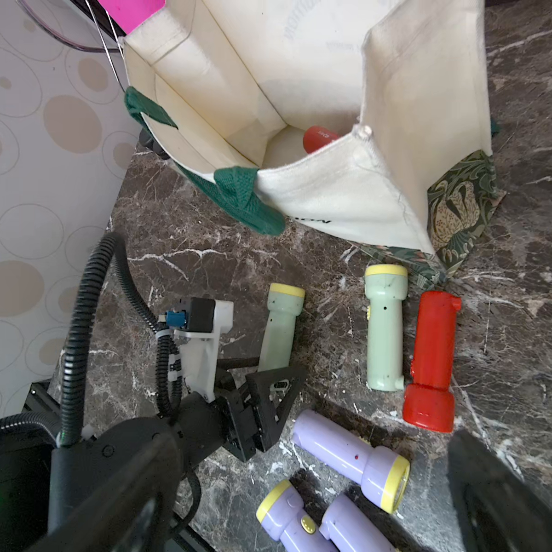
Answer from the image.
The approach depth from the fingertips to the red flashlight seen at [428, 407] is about 13.7 centimeters.
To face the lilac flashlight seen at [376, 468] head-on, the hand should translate 5.8 centimeters to the right and 19.1 centimeters down.
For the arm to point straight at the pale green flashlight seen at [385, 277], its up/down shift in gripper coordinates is 5.8 centimeters down.
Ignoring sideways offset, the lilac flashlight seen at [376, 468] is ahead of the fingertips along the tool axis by 12.0 centimeters.
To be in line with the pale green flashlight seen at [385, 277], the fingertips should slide 7.4 centimeters to the right.
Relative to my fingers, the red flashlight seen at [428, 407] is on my right.
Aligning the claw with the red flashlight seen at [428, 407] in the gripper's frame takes 10.3 centimeters to the right and 13.6 centimeters down.
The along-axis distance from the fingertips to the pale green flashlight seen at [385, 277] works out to 22.3 centimeters.
